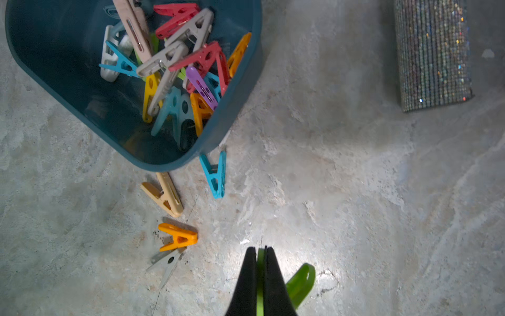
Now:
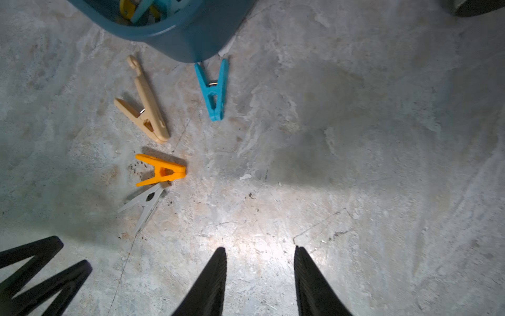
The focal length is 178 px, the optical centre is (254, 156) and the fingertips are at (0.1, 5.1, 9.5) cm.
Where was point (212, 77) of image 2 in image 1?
[213, 162]
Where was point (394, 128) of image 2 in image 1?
[364, 202]
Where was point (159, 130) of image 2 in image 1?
[175, 207]
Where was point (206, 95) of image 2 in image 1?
[209, 180]
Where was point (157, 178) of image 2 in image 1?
[176, 245]
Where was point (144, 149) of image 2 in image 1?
[164, 219]
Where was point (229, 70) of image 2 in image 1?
[226, 156]
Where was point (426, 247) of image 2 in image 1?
[402, 304]
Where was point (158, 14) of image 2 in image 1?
[170, 119]
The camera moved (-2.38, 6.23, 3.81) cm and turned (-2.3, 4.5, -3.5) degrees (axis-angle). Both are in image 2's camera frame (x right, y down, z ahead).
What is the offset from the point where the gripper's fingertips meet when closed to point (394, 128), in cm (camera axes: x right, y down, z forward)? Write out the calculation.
Same point in image 1: (364, 202)
Lens distortion: small, but non-square pixels can throw off triangulation
Depth ≈ 14.6 cm
Right of the camera = (x − centre x) × depth / focal length = (394 − 254) × 14.6 / 178 = 11.5 cm
Down from the camera = (y − centre y) × depth / focal length = (128 − 156) × 14.6 / 178 = -2.3 cm
Offset = (right, down, depth) − fingertips = (11.5, -2.3, 14.6) − (0.1, 5.1, 9.5) = (11.4, -7.4, 5.1) cm
Between the fingers? no
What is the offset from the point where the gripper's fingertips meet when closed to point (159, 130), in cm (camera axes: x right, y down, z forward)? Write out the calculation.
Same point in image 1: (175, 207)
Lens distortion: small, but non-square pixels can throw off triangulation
Depth ≈ 16.0 cm
Right of the camera = (x − centre x) × depth / focal length = (159 − 254) × 16.0 / 178 = -8.5 cm
Down from the camera = (y − centre y) × depth / focal length = (130 − 156) × 16.0 / 178 = -2.3 cm
Offset = (right, down, depth) − fingertips = (-8.5, -2.3, 16.0) − (0.1, 5.1, 9.5) = (-8.6, -7.4, 6.5) cm
Between the fingers? no
